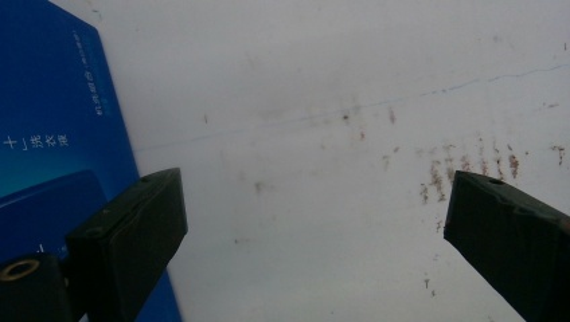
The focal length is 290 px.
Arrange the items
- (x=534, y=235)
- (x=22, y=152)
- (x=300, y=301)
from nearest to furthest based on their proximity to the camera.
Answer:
(x=534, y=235) < (x=22, y=152) < (x=300, y=301)

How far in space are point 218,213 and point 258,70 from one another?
0.338ft

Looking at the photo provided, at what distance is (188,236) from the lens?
208mm

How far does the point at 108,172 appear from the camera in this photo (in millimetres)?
165

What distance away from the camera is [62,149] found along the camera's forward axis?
13.4cm

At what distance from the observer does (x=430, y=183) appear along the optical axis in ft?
0.68

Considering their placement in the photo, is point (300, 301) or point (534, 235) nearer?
point (534, 235)

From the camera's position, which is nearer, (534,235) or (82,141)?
(534,235)

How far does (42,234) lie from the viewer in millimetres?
113

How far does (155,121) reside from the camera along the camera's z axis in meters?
0.20

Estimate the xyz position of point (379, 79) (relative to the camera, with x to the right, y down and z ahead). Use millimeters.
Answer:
(64, -55, 196)

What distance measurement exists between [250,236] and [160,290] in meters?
0.07

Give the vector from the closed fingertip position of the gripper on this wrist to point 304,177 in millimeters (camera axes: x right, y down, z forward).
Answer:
(4, 4, 90)

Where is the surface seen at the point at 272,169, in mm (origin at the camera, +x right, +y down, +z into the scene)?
(-9, 6, 203)

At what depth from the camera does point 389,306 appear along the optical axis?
218 mm

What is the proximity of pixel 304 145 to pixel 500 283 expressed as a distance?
0.14 m

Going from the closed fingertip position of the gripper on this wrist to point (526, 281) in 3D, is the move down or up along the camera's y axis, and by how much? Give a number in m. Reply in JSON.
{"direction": "down", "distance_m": 0.020}

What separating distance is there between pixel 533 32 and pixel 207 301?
0.965 feet

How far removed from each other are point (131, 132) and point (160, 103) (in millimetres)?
28

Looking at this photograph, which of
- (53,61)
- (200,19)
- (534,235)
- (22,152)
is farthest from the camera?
(200,19)

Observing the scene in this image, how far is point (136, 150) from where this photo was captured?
199 millimetres

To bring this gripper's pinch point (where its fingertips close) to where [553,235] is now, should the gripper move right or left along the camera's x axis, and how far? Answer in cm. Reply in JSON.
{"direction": "right", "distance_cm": 4.6}

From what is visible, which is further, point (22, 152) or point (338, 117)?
point (338, 117)

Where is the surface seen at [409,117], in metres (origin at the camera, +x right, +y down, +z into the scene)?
(0.085, -0.030, 0.200)

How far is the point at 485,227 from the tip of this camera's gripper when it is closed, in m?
0.06

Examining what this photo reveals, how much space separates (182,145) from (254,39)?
0.09m

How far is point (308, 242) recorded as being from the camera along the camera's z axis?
21.0cm
